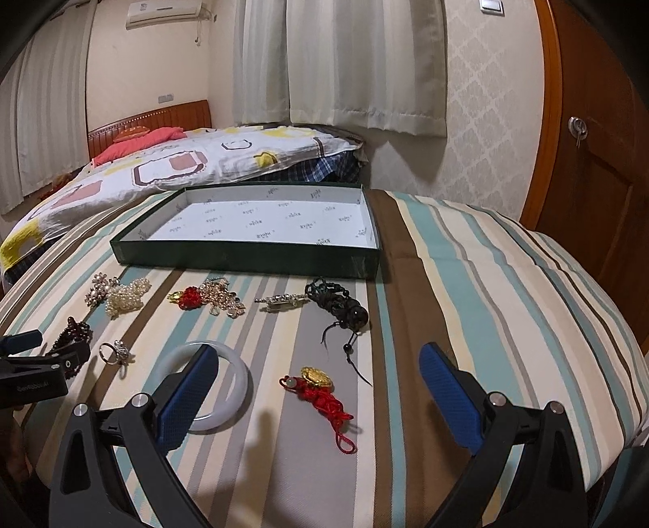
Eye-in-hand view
1. Is it the empty green tray seen at <243, 258> or the bed seen at <170, 163> that's farther from the camera?
bed
2. Is it the surface at <299, 433> or the silver clip seen at <282, 301> that's farther from the camera?
silver clip seen at <282, 301>
3. Is it the surface at <140, 165> or the surface at <442, 394> that's farther from the camera?
surface at <140, 165>
4. What distance is there between the empty green tray seen at <243, 258> and the surface at <171, 159> (cm)? Digits only.
74.3
5. What depth would a depth sensor at the camera report for the surface at <428, 126> (cm)? Digits only.
67.4
